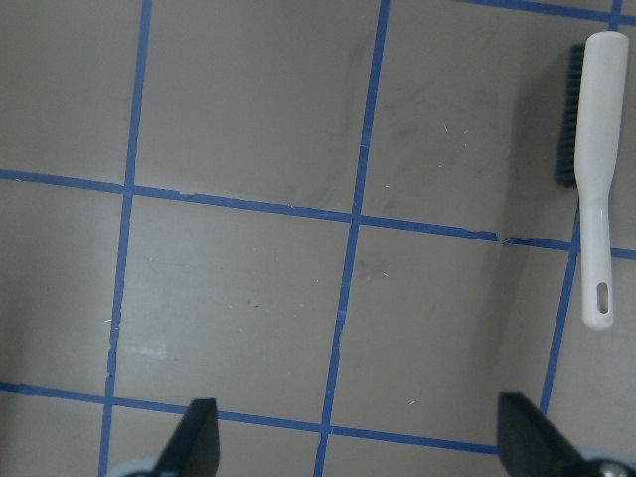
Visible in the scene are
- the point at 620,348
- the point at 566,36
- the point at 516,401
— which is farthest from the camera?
the point at 620,348

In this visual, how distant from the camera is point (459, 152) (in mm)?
485

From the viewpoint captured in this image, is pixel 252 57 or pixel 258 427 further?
pixel 258 427

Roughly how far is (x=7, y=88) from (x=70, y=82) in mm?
68

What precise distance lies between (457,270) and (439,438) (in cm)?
19.2

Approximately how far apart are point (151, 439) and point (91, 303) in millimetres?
169

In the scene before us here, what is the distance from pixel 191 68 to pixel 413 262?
1.021 feet

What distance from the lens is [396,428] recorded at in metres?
0.518

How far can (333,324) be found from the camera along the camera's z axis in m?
0.506

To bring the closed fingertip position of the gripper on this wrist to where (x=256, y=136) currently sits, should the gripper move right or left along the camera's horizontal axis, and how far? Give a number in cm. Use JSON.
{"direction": "left", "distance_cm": 7.8}

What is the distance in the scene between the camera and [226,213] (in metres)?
0.495

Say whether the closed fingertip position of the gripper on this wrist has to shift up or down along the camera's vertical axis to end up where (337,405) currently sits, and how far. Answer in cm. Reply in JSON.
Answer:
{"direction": "down", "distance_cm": 12.8}

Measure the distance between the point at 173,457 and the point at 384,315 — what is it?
0.408 meters

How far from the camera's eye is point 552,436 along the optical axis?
0.116 m

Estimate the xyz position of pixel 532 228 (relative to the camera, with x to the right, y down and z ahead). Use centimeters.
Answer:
(22.8, -1.3, 49.3)

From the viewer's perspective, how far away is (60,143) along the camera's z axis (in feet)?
1.602

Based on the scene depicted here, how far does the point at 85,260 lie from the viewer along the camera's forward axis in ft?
1.646

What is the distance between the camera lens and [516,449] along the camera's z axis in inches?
5.18

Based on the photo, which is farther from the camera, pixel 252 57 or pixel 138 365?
pixel 138 365

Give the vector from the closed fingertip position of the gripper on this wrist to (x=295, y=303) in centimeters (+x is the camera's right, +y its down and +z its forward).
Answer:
(-3.8, 1.2, 34.4)

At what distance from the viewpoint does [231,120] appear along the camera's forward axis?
0.484m

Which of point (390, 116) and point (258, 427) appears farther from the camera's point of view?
point (258, 427)

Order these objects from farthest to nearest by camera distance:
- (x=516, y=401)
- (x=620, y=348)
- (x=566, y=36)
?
(x=620, y=348)
(x=566, y=36)
(x=516, y=401)

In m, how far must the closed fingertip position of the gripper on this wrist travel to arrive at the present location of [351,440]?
0.398

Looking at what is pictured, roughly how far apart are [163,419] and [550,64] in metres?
0.567

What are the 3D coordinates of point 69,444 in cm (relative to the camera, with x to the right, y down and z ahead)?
(-28.6, 23.4, 52.5)

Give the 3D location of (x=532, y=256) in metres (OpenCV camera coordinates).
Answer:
(0.229, 0.018, 0.496)
